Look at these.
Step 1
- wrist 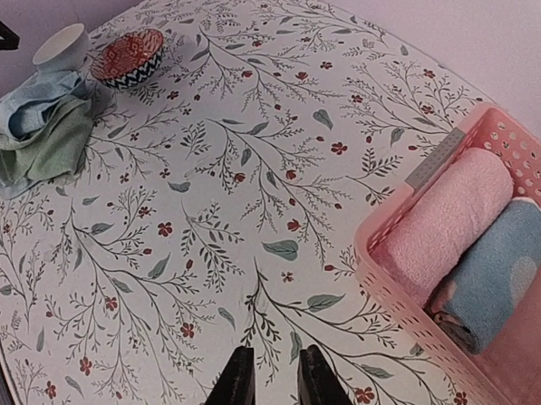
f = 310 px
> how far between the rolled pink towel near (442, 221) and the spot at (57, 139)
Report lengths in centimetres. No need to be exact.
approximately 45 cm
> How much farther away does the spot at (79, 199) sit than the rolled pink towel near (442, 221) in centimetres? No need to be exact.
approximately 13 cm
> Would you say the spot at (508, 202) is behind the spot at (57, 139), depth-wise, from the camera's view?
no
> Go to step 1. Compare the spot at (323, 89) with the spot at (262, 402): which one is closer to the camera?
the spot at (262, 402)
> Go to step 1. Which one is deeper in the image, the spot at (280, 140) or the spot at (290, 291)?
the spot at (280, 140)
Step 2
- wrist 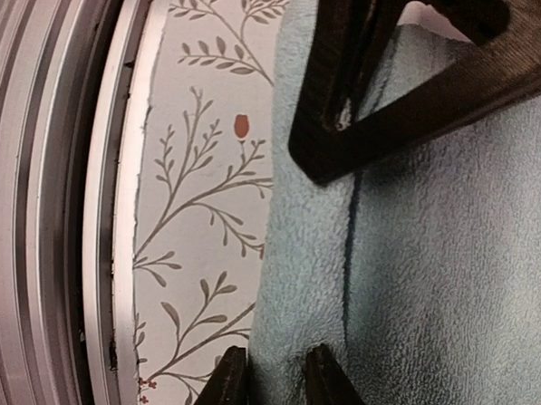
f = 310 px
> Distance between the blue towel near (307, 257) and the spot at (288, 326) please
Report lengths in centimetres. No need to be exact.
approximately 2 cm
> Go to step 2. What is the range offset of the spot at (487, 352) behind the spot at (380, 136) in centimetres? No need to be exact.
approximately 4 cm
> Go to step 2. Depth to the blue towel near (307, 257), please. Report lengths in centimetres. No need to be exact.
approximately 9 cm
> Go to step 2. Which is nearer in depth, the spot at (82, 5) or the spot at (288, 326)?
the spot at (288, 326)
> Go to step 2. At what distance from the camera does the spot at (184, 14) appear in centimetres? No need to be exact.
approximately 11 cm
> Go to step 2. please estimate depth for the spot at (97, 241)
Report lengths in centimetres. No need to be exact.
approximately 13 cm
